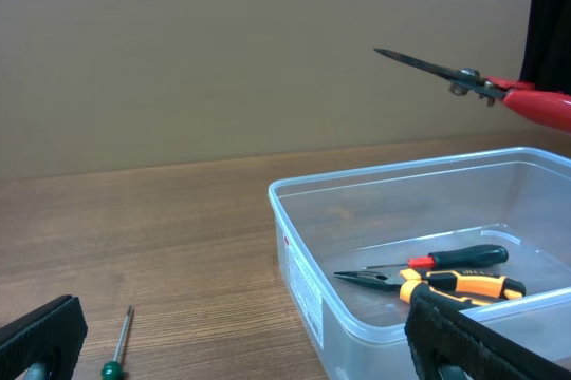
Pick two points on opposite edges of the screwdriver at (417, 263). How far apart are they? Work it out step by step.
Real span ≈ 13.9 cm
Edges: (365, 269), (507, 253)
Span in the image = √((507 - 365)² + (269 - 253)²) = 143 px
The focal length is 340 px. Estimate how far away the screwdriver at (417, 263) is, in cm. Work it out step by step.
Distance from the camera = focal length × real span / span in the image = 340 × 13.9 / 143 = 33.0 cm
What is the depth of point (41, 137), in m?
0.558
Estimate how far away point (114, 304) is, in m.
0.329
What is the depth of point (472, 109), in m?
0.668
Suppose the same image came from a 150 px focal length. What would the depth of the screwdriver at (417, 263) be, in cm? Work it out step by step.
Distance from the camera = focal length × real span / span in the image = 150 × 13.9 / 143 = 14.6 cm
